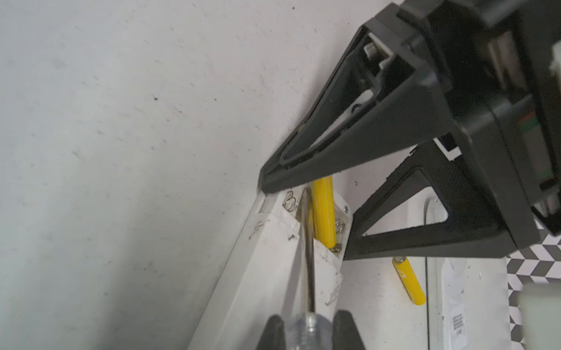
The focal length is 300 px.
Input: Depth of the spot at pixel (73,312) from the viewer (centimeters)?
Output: The image puts the spot at pixel (73,312) at a depth of 8.5 centimetres.
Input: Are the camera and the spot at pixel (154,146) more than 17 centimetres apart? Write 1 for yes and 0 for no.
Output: 0
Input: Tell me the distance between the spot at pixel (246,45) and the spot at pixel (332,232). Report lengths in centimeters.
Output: From the spot at pixel (246,45) to the spot at pixel (332,232) it is 8.9 centimetres.
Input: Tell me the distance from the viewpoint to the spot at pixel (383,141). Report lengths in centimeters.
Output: From the lens, the spot at pixel (383,141) is about 9.0 centimetres away.
